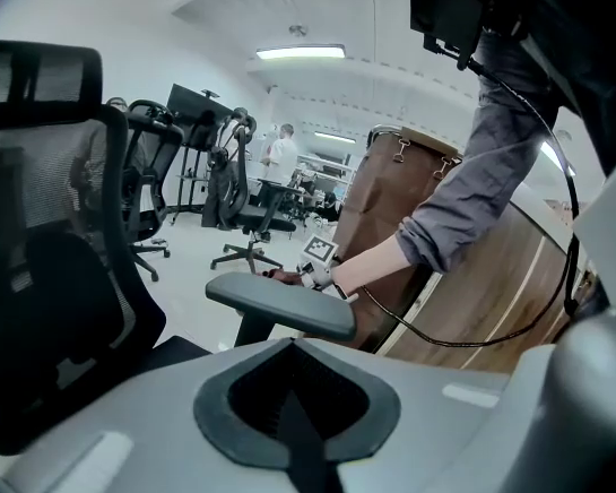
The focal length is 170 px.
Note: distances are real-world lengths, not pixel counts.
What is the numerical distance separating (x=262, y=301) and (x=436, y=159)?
21.89 inches

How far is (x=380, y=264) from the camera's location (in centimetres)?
33.6

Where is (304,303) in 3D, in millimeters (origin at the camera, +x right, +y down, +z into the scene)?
(-4, 86, 249)

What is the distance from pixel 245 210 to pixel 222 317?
757 mm

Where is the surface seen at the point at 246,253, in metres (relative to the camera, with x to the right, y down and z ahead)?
(-0.545, 0.063, 1.464)

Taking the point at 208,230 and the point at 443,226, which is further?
the point at 208,230

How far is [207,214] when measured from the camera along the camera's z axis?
204.1 centimetres

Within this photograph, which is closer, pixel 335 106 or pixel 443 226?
pixel 443 226

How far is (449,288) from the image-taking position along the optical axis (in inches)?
17.37

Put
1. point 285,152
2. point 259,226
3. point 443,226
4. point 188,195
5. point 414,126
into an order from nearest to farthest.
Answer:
point 443,226, point 259,226, point 285,152, point 188,195, point 414,126

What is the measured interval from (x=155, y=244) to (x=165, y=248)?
275mm

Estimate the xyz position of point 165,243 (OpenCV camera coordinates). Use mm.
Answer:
(-1415, -41, 1380)

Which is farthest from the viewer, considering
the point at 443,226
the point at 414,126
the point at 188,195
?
the point at 414,126

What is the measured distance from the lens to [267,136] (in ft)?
10.022

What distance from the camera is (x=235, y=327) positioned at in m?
0.871

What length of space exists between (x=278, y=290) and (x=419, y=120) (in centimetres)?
415.4

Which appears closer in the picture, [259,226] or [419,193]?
[419,193]

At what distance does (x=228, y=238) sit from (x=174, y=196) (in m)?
1.221

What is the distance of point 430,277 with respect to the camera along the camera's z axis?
46.2cm

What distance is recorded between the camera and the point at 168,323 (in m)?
0.693

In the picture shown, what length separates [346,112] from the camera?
330.4 cm

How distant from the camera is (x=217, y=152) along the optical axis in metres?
1.555

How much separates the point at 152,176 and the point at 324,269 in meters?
1.105
